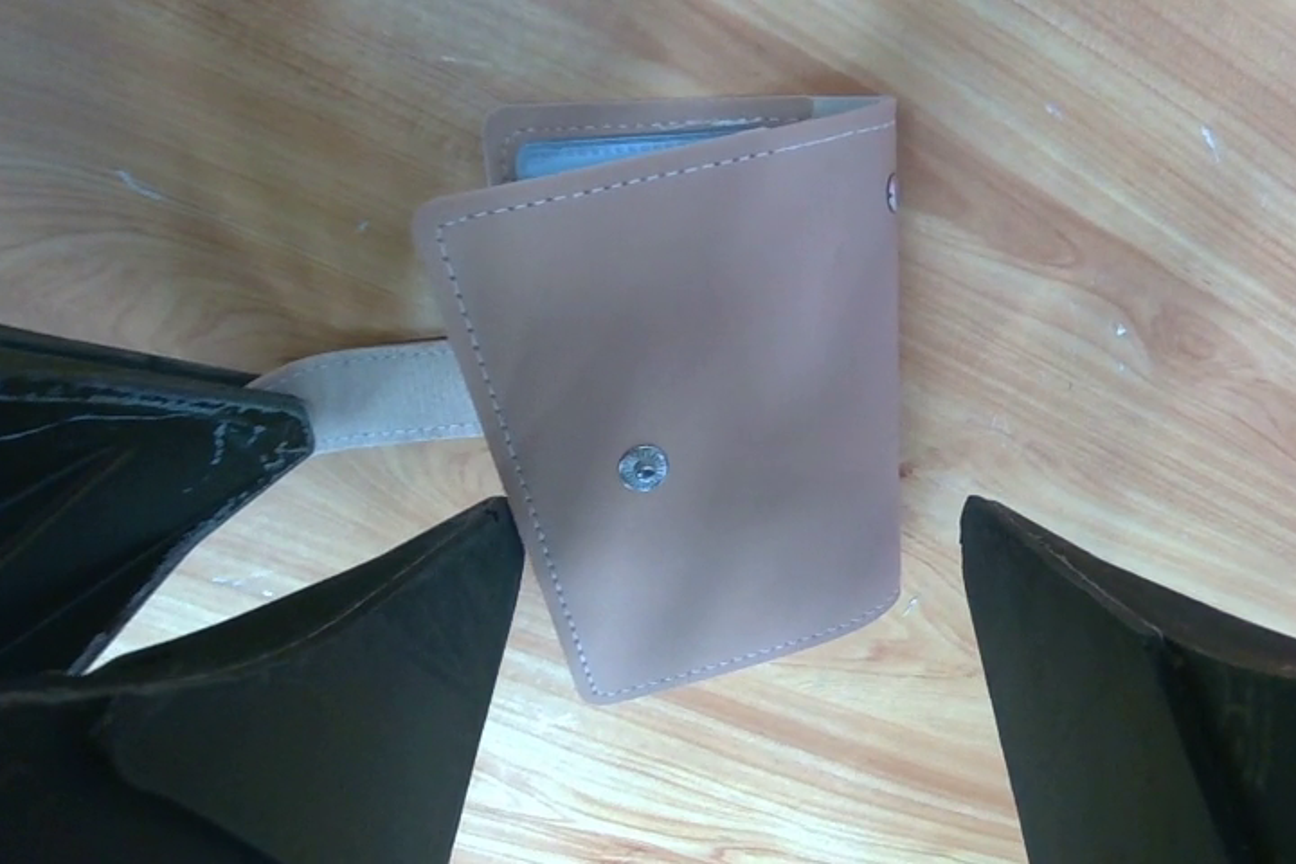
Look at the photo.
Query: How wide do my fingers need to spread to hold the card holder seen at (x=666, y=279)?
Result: Roughly 7.9 centimetres
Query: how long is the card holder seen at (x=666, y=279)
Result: Roughly 11.6 centimetres
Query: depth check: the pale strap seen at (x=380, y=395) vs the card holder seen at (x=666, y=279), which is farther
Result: The pale strap
